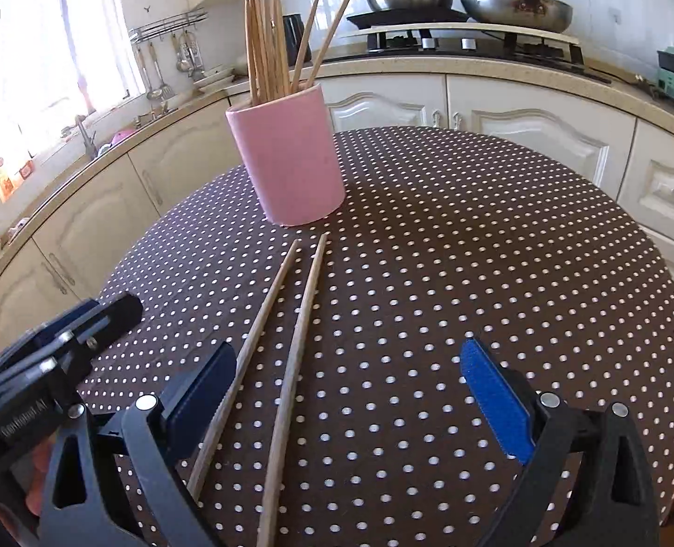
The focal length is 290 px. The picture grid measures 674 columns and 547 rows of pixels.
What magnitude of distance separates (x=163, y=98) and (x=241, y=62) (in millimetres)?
446

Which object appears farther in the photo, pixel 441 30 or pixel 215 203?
pixel 441 30

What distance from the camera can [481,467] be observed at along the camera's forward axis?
94mm

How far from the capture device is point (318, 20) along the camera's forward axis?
3.172 feet

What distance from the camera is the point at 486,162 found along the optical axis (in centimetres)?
26.2

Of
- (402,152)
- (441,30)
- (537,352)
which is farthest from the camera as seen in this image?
(441,30)

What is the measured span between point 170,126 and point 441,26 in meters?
0.856

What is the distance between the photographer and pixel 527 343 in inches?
5.03

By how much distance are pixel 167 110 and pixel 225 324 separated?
3.478 ft

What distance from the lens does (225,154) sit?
96.3 cm

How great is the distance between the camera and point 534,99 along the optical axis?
0.361m

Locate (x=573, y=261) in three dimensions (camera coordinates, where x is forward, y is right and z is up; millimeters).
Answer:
(152, 166, 7)

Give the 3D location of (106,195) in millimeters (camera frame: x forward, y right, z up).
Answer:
(655, -722, 228)

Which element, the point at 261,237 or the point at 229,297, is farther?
the point at 261,237

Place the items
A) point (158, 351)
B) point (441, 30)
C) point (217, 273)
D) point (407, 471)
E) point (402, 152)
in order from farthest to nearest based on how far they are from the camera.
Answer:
point (441, 30)
point (402, 152)
point (217, 273)
point (158, 351)
point (407, 471)

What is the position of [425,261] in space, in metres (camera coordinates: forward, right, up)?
(0.185, 0.058, 0.008)

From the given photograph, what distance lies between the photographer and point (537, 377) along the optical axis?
11.3 cm

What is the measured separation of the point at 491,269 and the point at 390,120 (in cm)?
56.4

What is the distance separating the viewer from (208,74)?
1101 mm

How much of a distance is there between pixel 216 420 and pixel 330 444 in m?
0.066

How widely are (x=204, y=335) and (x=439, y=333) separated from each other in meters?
0.150

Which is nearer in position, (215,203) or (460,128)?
(215,203)

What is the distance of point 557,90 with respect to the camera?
1.032 feet
